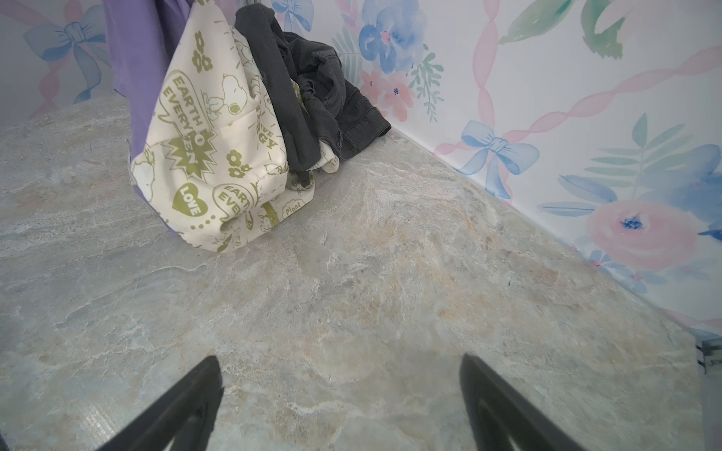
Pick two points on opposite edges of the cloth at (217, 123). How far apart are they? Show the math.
Physical span ≈ 16.6 cm
Edges: (131, 166), (269, 99)
Span in the image = √((269 - 131)² + (166 - 99)²) = 153 px
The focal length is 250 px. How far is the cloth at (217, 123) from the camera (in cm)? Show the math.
Distance = focal length × physical span / span in the image = 250 × 16.6 / 153 = 27.1 cm
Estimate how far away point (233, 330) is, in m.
0.325
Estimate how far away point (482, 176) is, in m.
0.556
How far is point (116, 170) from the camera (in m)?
0.414
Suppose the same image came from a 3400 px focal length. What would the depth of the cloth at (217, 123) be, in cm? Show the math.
Distance = focal length × physical span / span in the image = 3400 × 16.6 / 153 = 368.9 cm
